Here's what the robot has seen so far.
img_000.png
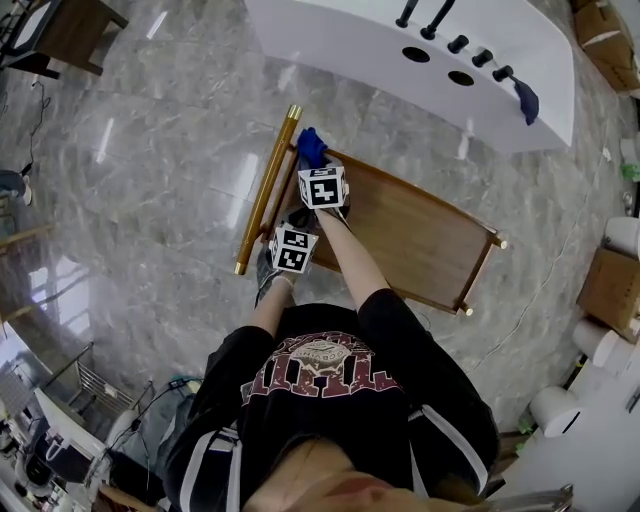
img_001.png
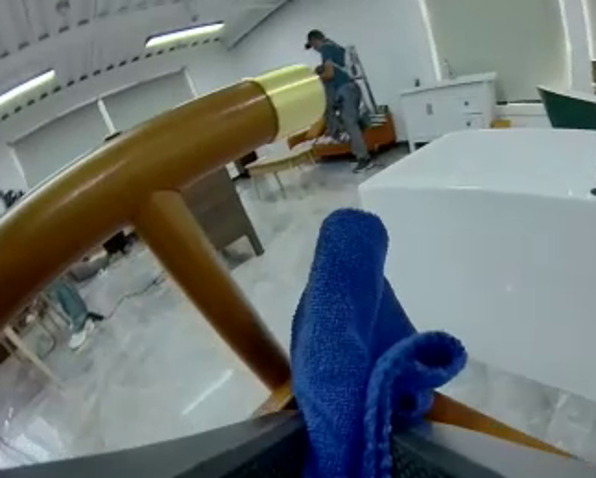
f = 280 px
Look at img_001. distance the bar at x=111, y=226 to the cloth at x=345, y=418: 98mm.
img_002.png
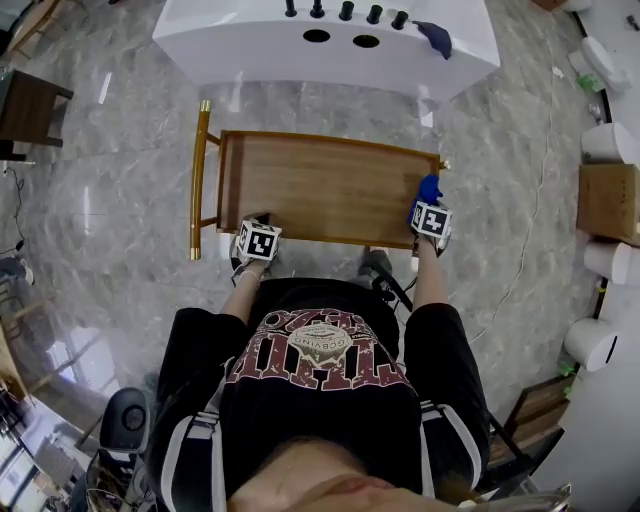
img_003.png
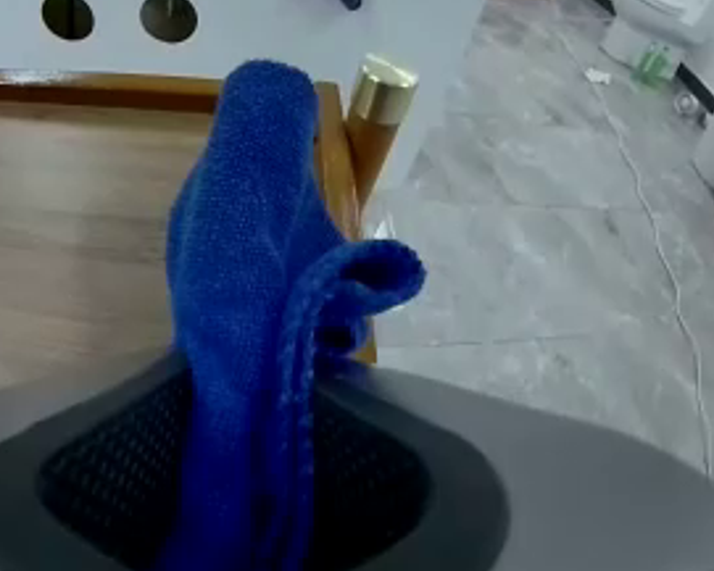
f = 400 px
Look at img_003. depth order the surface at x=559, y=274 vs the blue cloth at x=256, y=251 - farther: The surface at x=559, y=274.
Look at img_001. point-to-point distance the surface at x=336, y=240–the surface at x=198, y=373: 1370mm.
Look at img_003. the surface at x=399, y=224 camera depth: 1014mm.
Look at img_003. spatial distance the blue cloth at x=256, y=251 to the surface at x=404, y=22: 721mm.
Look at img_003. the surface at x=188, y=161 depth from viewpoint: 144mm.
